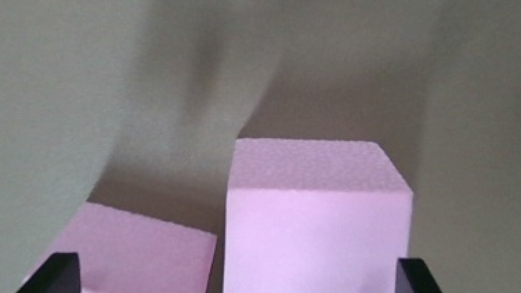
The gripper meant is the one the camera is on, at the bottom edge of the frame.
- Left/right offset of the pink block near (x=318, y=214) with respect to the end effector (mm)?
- right 25 millimetres
